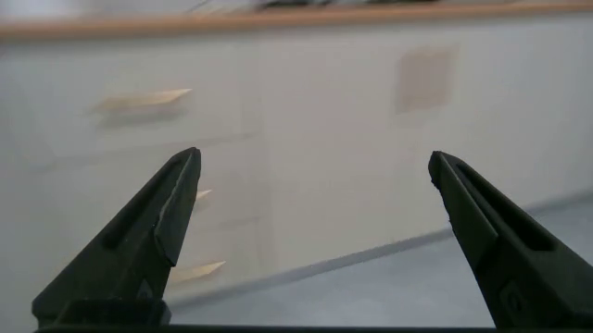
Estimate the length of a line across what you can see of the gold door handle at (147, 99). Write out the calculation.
Actual span ≈ 15.9 cm
Edges: (97, 105), (183, 95)
Span in the image = √((183 − 97)² + (105 − 95)²) = 87 px
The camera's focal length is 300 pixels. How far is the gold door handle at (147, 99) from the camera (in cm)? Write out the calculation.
Distance = focal length × actual span / span in the image = 300 × 15.9 / 87 = 54.8 cm
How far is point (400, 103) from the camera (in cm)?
79.4
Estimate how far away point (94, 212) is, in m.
0.669
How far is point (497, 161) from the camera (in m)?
1.013
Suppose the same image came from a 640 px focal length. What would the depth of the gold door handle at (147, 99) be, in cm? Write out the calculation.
Distance = focal length × actual span / span in the image = 640 × 15.9 / 87 = 117.0 cm
